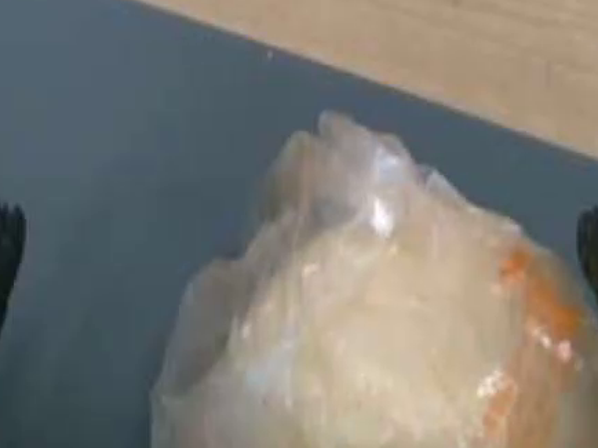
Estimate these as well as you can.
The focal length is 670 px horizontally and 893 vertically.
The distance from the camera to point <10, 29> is 244 mm.
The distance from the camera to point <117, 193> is 200 mm.
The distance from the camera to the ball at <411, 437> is 93 mm.
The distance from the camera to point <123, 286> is 182 mm.
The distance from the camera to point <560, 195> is 198 mm.
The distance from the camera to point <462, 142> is 210 mm.
